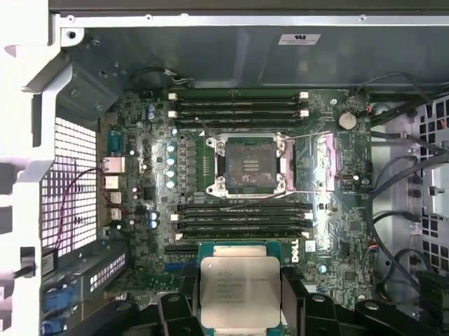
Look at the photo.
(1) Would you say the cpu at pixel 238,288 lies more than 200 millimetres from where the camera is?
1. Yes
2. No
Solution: 2.
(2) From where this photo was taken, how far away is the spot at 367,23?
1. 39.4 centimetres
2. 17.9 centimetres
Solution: 2.
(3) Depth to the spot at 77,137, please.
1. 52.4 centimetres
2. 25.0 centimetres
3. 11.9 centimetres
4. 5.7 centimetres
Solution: 2.
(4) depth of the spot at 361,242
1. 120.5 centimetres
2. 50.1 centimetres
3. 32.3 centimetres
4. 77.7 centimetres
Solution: 3.
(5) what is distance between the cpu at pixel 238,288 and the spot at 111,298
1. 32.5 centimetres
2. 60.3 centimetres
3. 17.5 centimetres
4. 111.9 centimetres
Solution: 3.
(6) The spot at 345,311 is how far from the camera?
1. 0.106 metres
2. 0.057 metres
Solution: 1.
